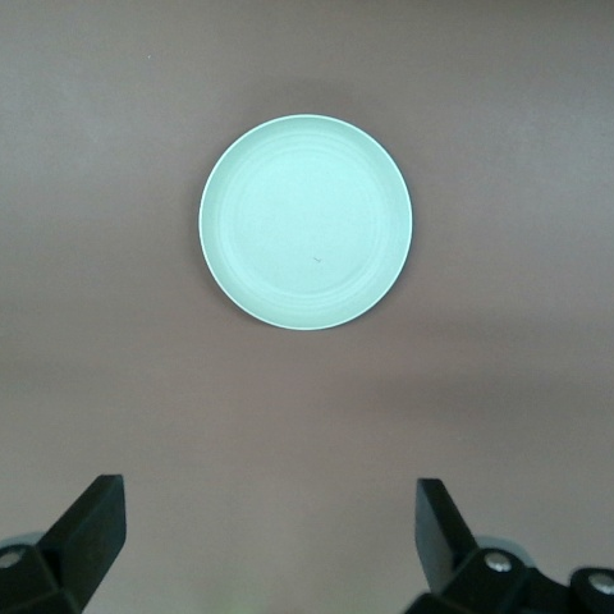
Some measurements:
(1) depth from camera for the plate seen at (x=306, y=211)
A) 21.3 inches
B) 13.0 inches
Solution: A
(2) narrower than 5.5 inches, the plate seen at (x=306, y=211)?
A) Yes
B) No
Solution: B
